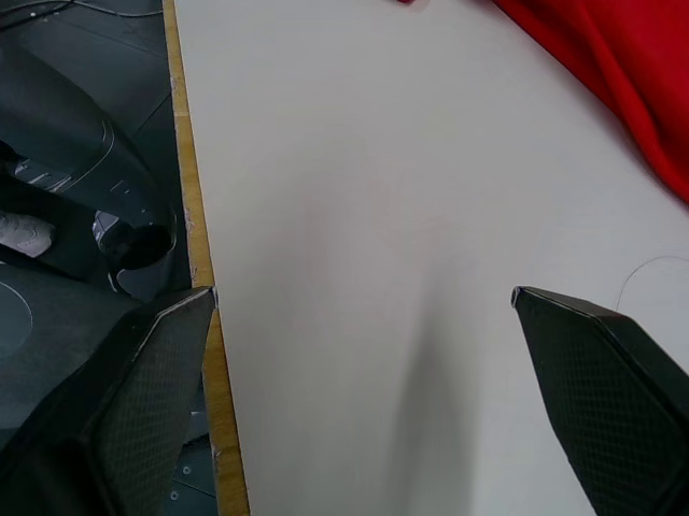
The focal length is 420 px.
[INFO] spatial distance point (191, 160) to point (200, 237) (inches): 1.3
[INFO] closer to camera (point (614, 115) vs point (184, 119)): point (184, 119)
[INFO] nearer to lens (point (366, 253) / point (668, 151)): point (366, 253)
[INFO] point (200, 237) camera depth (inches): 5.6
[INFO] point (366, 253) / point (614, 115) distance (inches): 5.7
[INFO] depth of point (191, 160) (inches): 6.2
